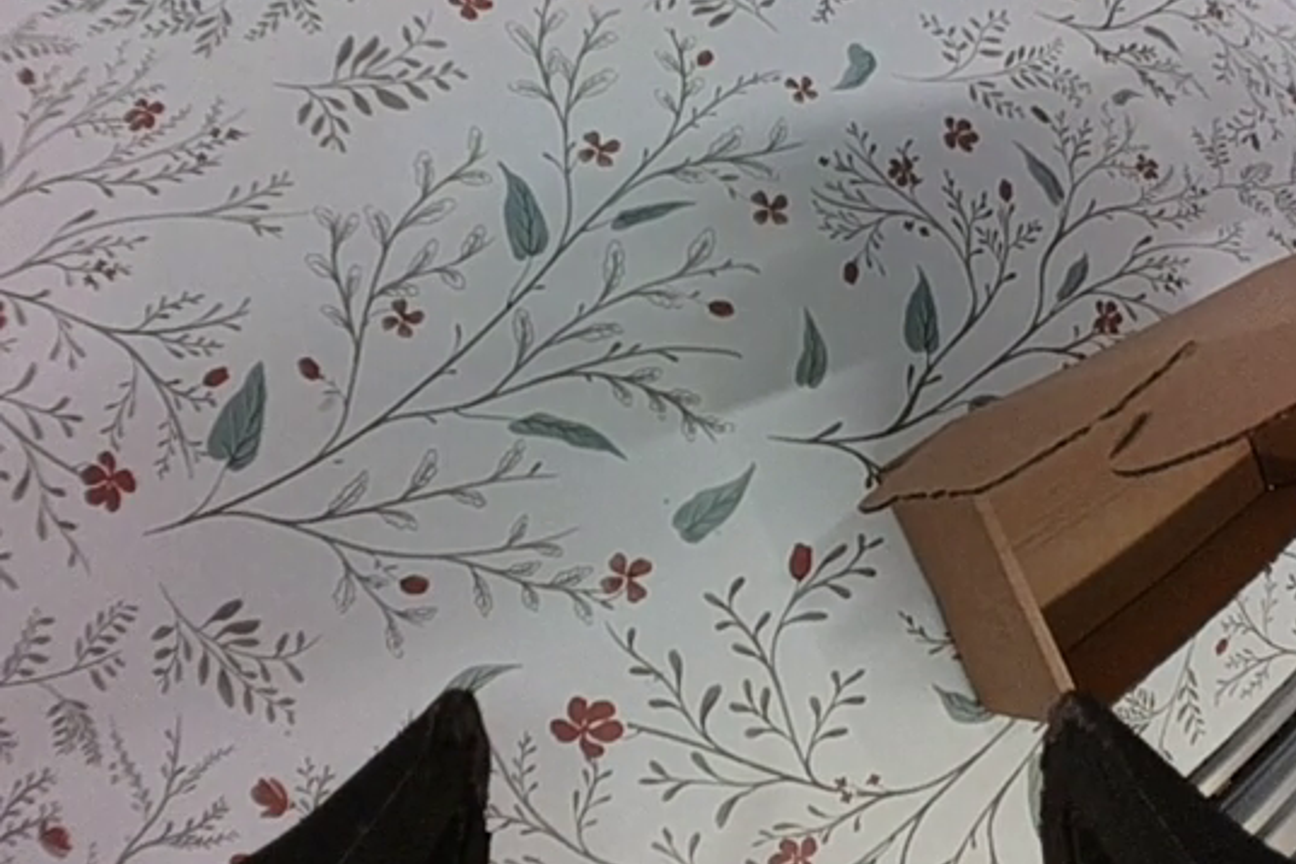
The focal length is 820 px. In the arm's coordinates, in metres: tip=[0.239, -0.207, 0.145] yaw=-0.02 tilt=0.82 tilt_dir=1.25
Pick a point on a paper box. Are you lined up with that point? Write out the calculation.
Paper box: at (1087, 517)
Going straight down, the gripper lands at: (615, 657)
Error right in the picture ≈ 0.169 m
Error up in the picture ≈ 0.044 m
Picture right, in the arm's axes = (cos(yaw), sin(yaw)) = (cos(-0.02), sin(-0.02)) = (1.000, -0.020)
Picture up, in the arm's axes = (-sin(yaw), cos(yaw)) = (0.020, 1.000)
Move = error right × picture right + error up × picture up = 0.169 × (1.000, -0.020) + 0.044 × (0.020, 1.000) = (0.170, 0.041) m
Goal = tip + move = (0.239, -0.207) + (0.170, 0.041) = (0.409, -0.166) m
Distance to move = √(0.170² + 0.041²) = 0.175 m
Lined up (within 0.02 m)? 0.175 ≥ 0.02, so no
